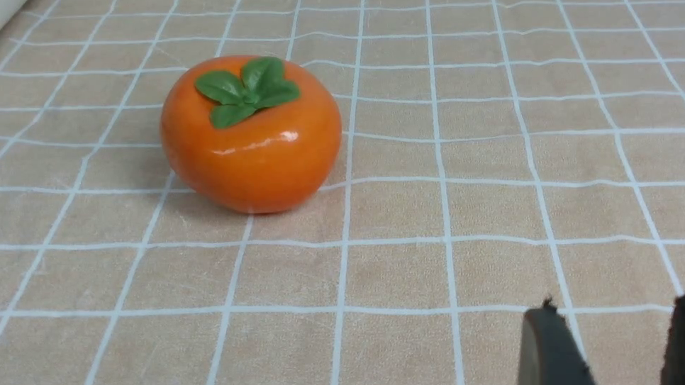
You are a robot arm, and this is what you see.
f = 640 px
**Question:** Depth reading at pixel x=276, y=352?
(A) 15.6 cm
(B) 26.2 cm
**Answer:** (B)

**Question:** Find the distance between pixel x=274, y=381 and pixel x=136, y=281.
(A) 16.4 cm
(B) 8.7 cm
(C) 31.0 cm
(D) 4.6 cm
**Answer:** (B)

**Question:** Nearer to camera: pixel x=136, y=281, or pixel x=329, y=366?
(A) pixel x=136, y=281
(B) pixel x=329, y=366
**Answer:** (B)

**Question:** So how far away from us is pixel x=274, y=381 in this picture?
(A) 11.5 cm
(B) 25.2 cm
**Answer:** (B)

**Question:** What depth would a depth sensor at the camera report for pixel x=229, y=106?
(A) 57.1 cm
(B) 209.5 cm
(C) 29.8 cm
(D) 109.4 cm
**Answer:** (C)

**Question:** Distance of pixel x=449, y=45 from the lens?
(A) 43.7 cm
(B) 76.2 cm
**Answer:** (A)

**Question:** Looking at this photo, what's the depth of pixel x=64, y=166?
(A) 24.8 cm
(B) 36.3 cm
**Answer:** (B)

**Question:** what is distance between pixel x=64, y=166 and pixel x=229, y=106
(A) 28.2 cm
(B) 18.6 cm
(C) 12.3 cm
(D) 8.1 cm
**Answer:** (C)

